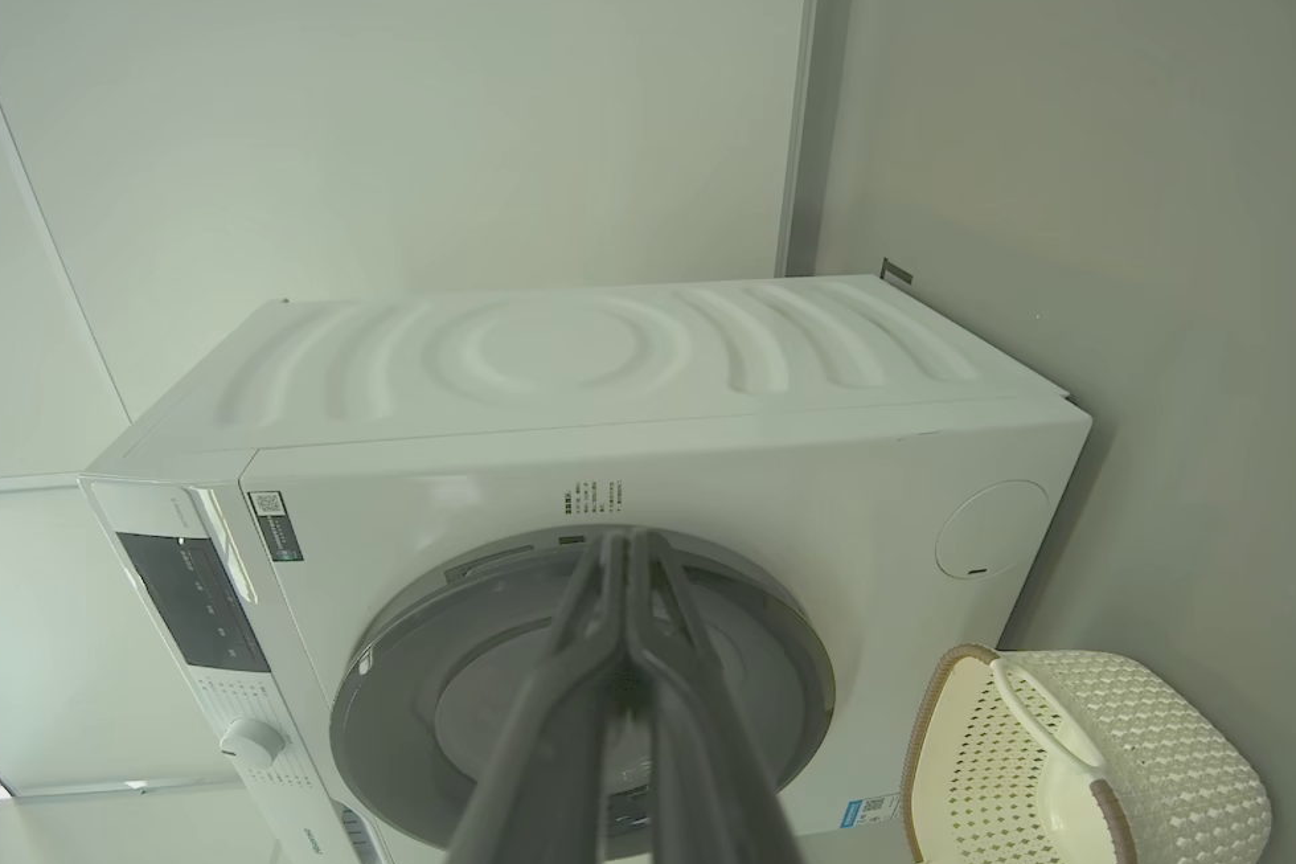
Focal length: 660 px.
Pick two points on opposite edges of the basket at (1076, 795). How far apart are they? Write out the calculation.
Real size: about 26.8 cm
Opposite edges: (905, 795), (1264, 795)
Size in the image = 1264 - 905 = 359 px
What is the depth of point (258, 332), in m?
0.65
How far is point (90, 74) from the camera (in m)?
0.79
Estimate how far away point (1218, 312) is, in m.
0.38
